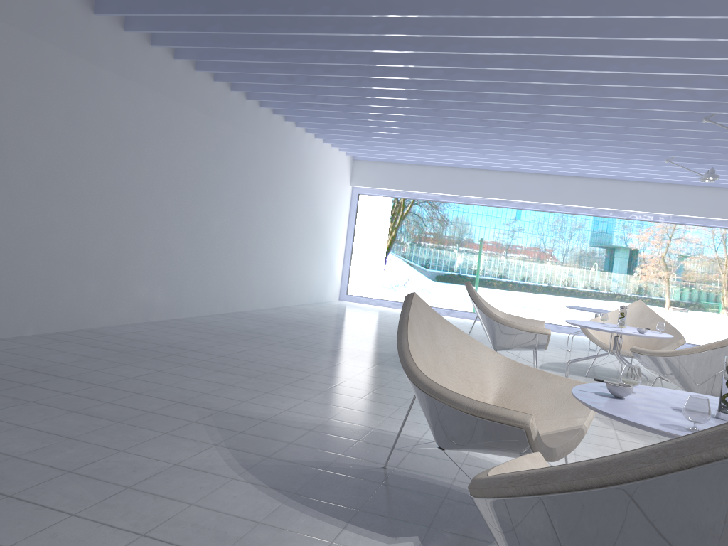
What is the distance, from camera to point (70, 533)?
1.81 metres

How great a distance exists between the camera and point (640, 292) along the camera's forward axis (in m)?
11.1

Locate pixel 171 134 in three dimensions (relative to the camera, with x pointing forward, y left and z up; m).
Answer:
(5.93, 1.81, 1.31)

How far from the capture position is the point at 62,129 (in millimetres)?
4663

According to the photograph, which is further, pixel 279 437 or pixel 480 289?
pixel 480 289

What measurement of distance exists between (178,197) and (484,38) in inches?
128

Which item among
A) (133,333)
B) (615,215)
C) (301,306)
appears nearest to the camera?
(133,333)

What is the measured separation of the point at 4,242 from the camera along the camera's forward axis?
4.31m

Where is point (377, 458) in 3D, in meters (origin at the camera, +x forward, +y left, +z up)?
(2.79, -0.06, -0.82)

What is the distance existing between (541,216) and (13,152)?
30.4 ft

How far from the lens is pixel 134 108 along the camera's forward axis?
5381 mm

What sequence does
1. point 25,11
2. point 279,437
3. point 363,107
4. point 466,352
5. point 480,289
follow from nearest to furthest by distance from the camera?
point 466,352, point 279,437, point 25,11, point 363,107, point 480,289

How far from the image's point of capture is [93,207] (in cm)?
507

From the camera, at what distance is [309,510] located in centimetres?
216

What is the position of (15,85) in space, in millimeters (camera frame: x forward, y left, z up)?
(4236, 2338, 1259)

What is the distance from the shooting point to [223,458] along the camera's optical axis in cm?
256

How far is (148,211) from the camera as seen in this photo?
5747 mm

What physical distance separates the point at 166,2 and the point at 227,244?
3.04 m

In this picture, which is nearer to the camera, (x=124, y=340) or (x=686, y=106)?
(x=124, y=340)

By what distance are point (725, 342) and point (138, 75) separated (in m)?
4.91

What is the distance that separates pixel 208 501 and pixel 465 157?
8108 mm

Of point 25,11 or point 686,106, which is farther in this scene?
point 686,106

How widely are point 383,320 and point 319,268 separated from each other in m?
1.89
